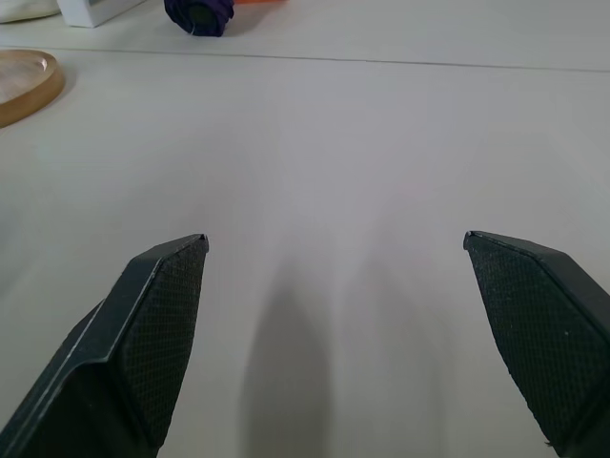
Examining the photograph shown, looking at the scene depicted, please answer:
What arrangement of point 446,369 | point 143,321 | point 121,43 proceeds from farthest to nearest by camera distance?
point 121,43, point 446,369, point 143,321

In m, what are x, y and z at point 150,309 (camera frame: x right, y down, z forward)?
(-0.026, 0.014, 0.066)

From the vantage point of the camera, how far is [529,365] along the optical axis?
0.074 meters

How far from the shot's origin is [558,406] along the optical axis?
65mm

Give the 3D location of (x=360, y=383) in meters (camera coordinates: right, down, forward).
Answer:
(0.018, 0.047, 0.115)

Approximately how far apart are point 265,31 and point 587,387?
14.76 inches

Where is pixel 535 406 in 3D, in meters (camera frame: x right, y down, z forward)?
(0.045, 0.034, 0.072)

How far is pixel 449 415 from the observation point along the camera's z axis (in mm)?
105

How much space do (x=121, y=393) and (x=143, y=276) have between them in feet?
0.067

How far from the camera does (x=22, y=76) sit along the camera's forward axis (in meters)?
0.275

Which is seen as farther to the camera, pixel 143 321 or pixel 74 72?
pixel 74 72

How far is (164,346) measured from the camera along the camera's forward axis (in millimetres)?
70

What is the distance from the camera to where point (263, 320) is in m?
0.132

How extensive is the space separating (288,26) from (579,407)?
15.11 inches

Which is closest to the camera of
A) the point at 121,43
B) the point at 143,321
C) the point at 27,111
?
the point at 143,321

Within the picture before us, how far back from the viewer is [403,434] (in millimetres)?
103

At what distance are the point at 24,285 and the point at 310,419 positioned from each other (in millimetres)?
126

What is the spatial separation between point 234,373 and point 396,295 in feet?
0.203

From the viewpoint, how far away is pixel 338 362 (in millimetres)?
120

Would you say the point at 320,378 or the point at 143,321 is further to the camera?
the point at 320,378

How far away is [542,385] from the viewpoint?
0.228ft

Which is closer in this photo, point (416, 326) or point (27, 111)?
point (416, 326)

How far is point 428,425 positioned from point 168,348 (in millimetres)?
76
